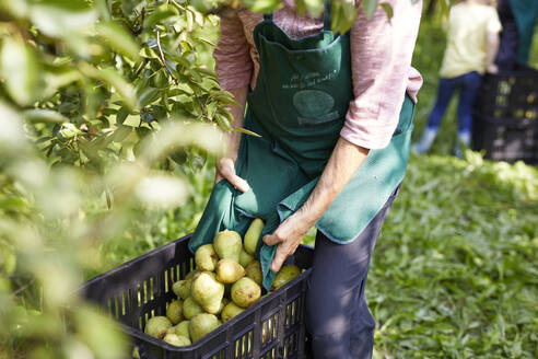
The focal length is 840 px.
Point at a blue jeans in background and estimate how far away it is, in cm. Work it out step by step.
Pixel: (464, 102)
Edges: (435, 129), (474, 71)
Size in pixels = √((474 − 435)² + (129 − 71)²) = 70 px
True size ≈ 38.9 cm
Distance = focal length × true size / size in pixels = 840 × 38.9 / 70 = 466.8 cm
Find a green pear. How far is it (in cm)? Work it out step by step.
Pixel: (208, 292)
Edges: (201, 273), (214, 312)
Size in pixels = √((214 − 201)² + (312 − 273)²) = 41 px
True size ≈ 9.6 cm
Distance = focal length × true size / size in pixels = 840 × 9.6 / 41 = 196.7 cm
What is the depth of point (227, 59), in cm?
219.4
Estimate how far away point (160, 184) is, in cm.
122.7
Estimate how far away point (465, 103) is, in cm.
470.8
